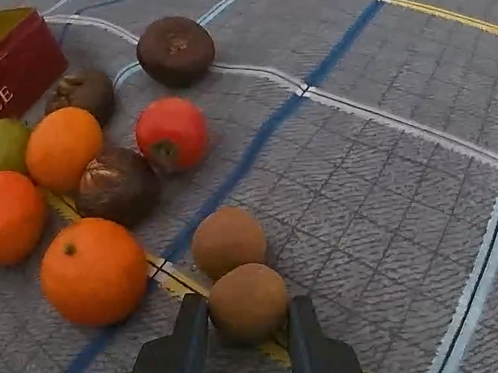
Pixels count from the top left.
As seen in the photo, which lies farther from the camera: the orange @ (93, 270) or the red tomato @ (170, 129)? the red tomato
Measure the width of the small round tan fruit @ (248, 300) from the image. 24 mm
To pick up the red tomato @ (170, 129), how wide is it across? 29 mm
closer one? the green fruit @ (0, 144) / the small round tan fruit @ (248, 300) the small round tan fruit
